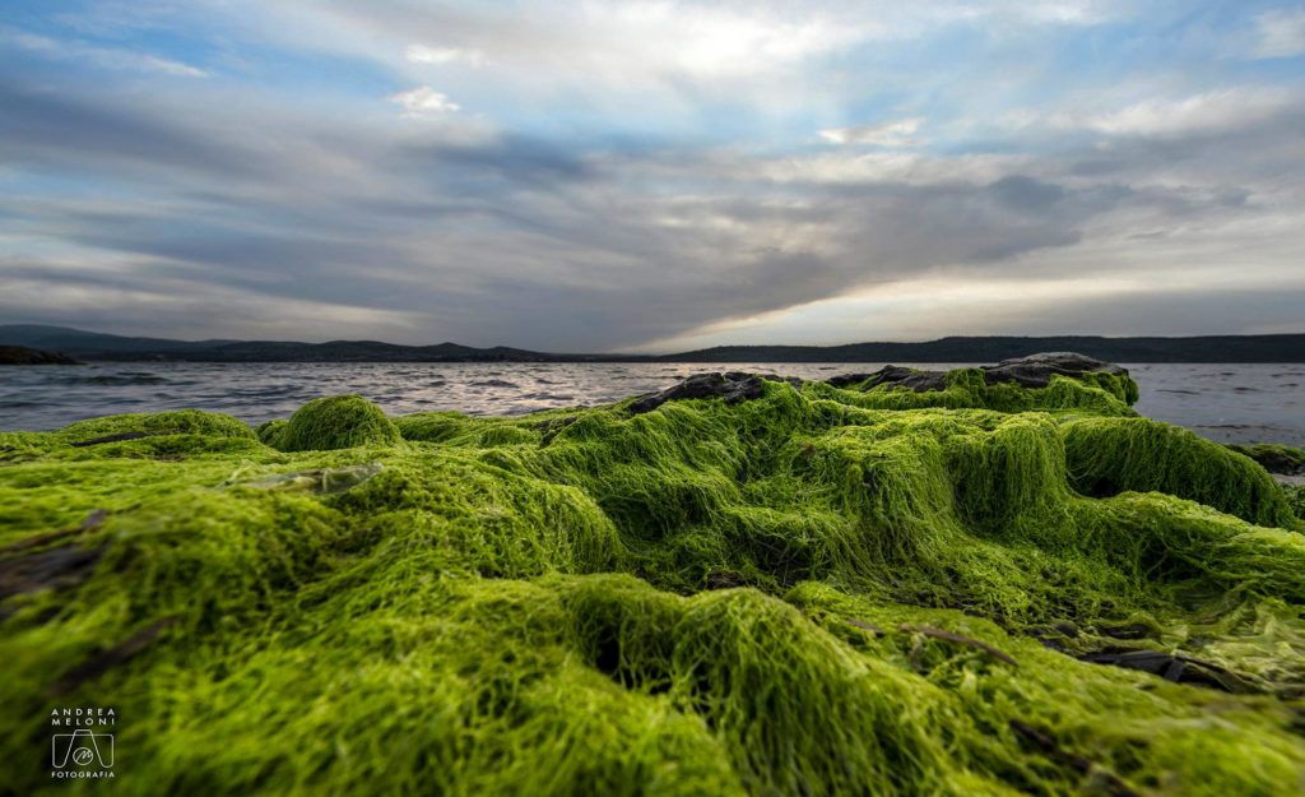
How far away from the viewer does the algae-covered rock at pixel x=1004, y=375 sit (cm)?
183.4
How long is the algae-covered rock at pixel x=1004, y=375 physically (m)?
1.000
